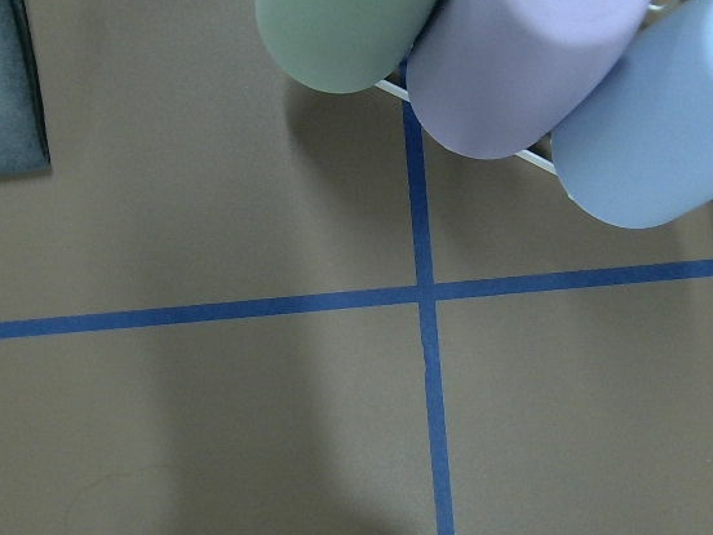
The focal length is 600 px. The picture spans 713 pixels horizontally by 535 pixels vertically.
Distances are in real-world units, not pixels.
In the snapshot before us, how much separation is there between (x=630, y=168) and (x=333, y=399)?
206 millimetres

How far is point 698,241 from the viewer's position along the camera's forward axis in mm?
341

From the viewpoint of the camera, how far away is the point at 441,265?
1.143ft

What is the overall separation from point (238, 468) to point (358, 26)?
0.257 metres

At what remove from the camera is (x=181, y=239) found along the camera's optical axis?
35.5 cm

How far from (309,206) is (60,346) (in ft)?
0.565

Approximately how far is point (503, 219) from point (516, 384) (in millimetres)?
97

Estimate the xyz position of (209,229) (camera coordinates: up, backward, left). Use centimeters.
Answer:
(2.3, -35.4, 8.7)

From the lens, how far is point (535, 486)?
1.140 feet

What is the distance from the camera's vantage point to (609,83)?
0.229 metres

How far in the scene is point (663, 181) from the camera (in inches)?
8.95

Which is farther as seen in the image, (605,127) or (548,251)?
(548,251)

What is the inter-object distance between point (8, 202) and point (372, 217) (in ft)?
0.716

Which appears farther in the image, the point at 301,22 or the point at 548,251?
the point at 548,251

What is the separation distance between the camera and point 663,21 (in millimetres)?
210

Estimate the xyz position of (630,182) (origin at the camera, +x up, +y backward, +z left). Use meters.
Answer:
(0.034, -0.240, -0.111)

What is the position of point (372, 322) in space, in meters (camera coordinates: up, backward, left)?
(-0.032, -0.351, -0.010)

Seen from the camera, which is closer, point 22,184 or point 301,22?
point 301,22

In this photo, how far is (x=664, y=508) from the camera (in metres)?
0.344

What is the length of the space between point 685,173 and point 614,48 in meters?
0.056

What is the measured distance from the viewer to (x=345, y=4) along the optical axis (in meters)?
0.213
